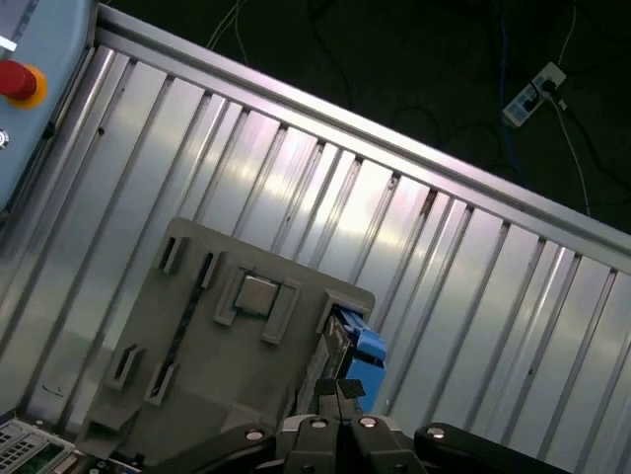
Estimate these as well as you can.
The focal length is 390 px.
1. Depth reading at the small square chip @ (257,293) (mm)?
358 mm
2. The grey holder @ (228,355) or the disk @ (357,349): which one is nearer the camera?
the disk
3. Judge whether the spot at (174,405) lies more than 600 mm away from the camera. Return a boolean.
false
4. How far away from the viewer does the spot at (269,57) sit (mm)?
1218 mm
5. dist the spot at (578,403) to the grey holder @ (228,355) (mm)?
348 mm
